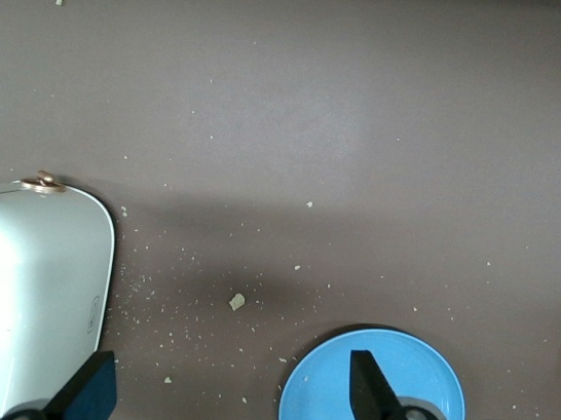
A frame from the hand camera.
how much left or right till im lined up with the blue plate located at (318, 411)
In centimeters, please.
right 7.5 cm
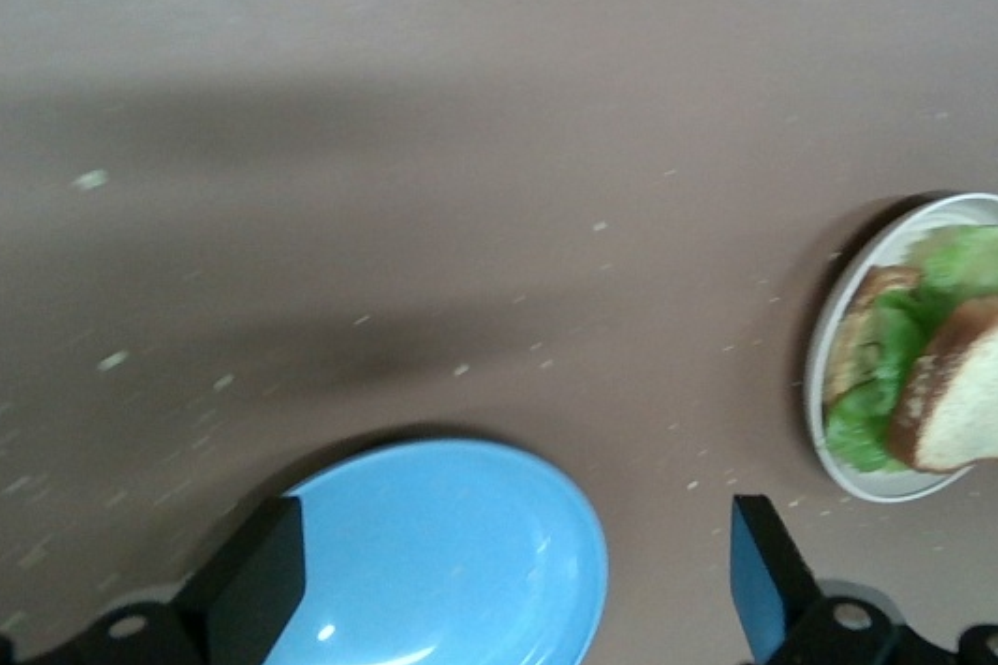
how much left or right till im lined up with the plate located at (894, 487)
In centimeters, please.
right 21.7 cm
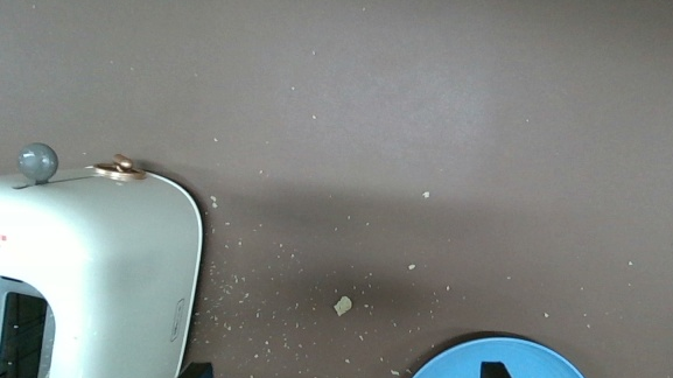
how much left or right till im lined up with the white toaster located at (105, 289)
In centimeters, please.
left 15.8 cm
